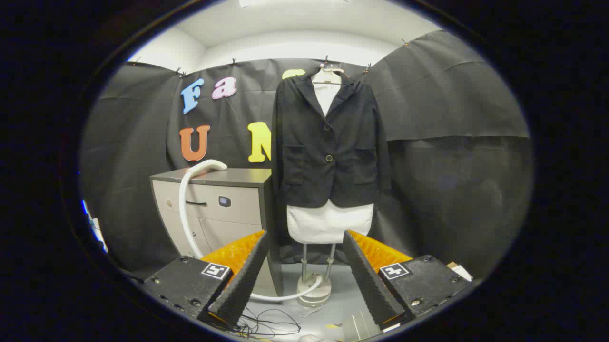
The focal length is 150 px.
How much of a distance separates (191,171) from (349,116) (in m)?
0.617

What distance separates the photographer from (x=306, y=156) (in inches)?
20.39

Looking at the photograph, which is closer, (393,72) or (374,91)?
(393,72)

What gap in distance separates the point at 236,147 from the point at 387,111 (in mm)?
1032

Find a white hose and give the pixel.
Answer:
(183, 209)

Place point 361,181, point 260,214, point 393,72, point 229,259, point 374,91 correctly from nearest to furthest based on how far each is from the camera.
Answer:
point 229,259 < point 260,214 < point 361,181 < point 393,72 < point 374,91

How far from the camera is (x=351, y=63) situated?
1.013 m

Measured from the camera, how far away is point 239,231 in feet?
1.463

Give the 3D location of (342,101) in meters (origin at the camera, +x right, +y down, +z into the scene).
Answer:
(0.128, -0.309, 0.508)

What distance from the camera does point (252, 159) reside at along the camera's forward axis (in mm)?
981

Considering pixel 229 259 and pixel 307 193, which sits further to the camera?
pixel 307 193

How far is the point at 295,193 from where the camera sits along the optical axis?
51.4cm

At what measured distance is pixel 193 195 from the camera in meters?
0.416

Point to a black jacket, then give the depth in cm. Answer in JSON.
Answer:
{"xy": [328, 142], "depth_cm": 51.5}

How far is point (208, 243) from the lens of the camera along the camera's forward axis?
0.440 metres

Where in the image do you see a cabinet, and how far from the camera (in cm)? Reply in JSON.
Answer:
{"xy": [216, 209], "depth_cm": 43.0}

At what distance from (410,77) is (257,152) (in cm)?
110.5

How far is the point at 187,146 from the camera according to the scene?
0.895m

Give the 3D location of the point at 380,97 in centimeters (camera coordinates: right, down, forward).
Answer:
(49.3, -60.1, 84.6)

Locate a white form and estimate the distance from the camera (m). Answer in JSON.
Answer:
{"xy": [329, 221], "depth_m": 0.513}
